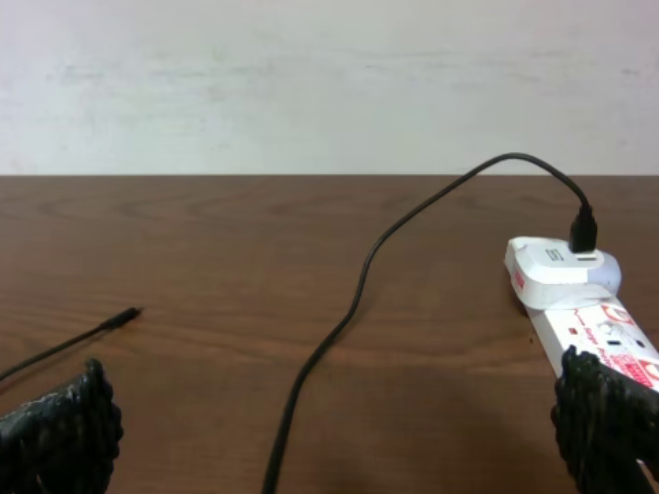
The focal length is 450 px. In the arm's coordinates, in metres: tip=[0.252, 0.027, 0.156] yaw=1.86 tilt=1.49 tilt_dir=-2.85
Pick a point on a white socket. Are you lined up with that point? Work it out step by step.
White socket: pixel (606, 336)
Spot straight below the gripper: below the image
Offset right in the image ≈ 0.180 m
Offset up in the image ≈ 0.164 m
Image right, in the arm's axes = (cos(yaw), sin(yaw)) = (cos(1.86), sin(1.86)) = (-0.285, 0.958)
Image up, in the arm's axes = (-sin(yaw), cos(yaw)) = (-0.958, -0.285)
Move = offset right × image right + offset up × image up = 0.180 × (-0.285, 0.958) + 0.164 × (-0.958, -0.285) = (-0.208, 0.126) m
Target = tip + move = (0.252, 0.027) + (-0.208, 0.126) = (0.044, 0.153) m
Distance to move = √((-0.208)² + 0.126²) = 0.243 m
Lined up (within 0.02 m)? 0.243 ≥ 0.02, so no
